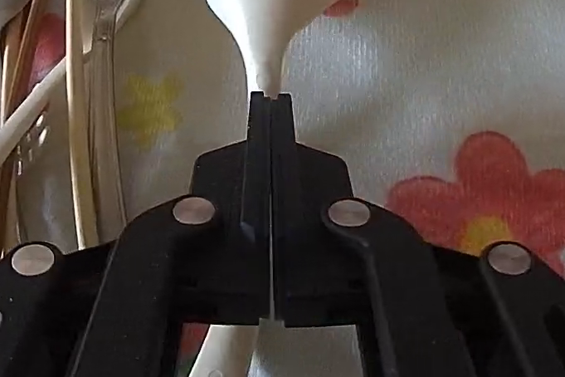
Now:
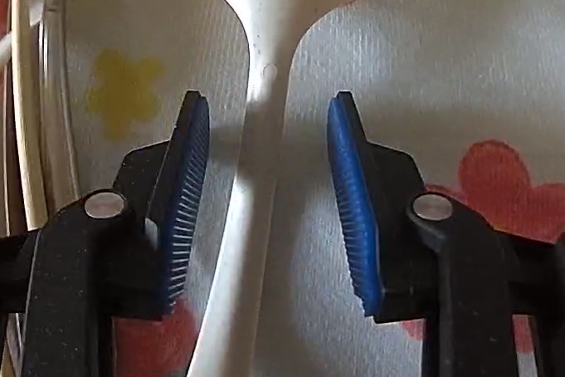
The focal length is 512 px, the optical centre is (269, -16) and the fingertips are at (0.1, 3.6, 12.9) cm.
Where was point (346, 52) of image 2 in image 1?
[346, 58]
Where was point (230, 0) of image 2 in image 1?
[226, 22]
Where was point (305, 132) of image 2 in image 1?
[311, 134]
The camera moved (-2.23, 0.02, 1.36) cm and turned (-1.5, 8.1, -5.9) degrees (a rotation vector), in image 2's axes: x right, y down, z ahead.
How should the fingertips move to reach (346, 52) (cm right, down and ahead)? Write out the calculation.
In image 1: (346, 58)
Lens distortion: small
With the camera's turn undone = (346, 58) rotated by (1.5, -8.1, 5.9) degrees = (266, 47)
Disparity in x = 266 - 346 = -80 px
Pixels from centre = 266 - 269 = -3 px
Depth = (focal length * move right - pixels from centre * move ahead) / disparity = (512 * (-2.23) - (-3) * 1.36) / (-80) = (-1141.76 - (-4.08)) / (-80) = -1137.68 / (-80) = 14.2 cm
Right of the camera = (x - centre x) * depth / focal length = (346 - 269) * 14.2 / 512 = 2.1 cm
Down from the camera = (y - centre y) * depth / focal length = (52 - (-16)) * 14.2 / 512 = 1.9 cm
From the fingertips = (right, down, depth) - fingertips = (2.1, 1.9, 14.2) - (0.1, 3.6, 12.9) = (2.0, -1.7, 1.3) cm
Between the fingers? no
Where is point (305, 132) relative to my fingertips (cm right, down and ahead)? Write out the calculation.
In image 1: (311, 134)
Lens distortion: small
With the camera's turn undone = (311, 134) rotated by (1.5, -8.1, 5.9) degrees = (224, 119)
Disparity in x = 224 - 305 = -81 px
Pixels from centre = 224 - 269 = -45 px
Depth = (focal length * move right - pixels from centre * move ahead) / disparity = (512 * (-2.23) - (-45) * 1.36) / (-81) = (-1141.76 - (-61.2)) / (-81) = -1080.56 / (-81) = 13.3 cm
Right of the camera ~ 1.0 cm
Down from the camera ~ 4.0 cm
From the fingertips = (right, down, depth) - fingertips = (1.0, 4.0, 13.3) - (0.1, 3.6, 12.9) = (0.9, 0.4, 0.4) cm
Between the fingers? yes
